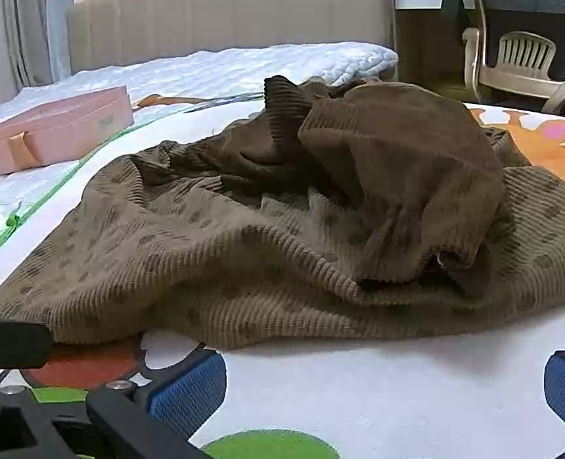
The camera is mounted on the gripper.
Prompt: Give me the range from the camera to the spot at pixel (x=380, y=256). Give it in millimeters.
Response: 212 mm

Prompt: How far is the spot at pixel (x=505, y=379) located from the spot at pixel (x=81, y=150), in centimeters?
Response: 60.7 cm

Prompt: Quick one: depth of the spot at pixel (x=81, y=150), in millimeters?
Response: 633 mm

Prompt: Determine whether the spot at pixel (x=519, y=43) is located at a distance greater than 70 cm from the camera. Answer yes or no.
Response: yes

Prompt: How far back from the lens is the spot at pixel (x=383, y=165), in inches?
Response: 9.1 in

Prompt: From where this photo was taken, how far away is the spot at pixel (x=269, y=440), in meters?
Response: 0.180 m

